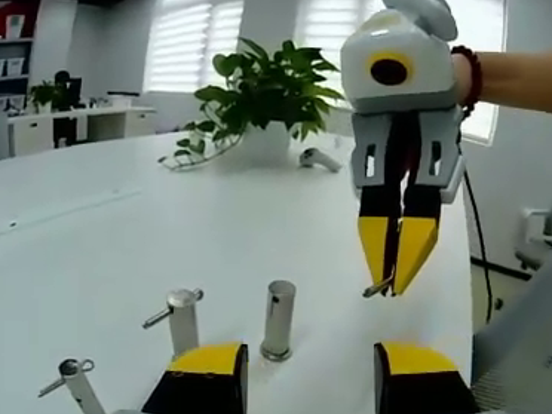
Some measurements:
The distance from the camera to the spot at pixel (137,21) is 3793 millimeters.
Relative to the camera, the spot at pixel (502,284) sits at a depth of 1738 millimeters.
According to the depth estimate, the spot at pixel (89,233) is 381 millimeters from the camera.
